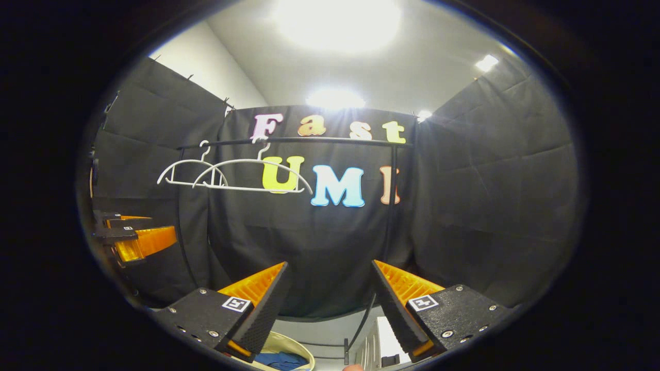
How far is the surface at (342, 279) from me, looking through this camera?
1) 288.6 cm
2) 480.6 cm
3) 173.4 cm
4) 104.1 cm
4
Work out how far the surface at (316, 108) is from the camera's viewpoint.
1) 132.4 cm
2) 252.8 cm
1
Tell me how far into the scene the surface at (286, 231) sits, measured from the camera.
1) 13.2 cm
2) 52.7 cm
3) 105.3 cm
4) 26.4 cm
3
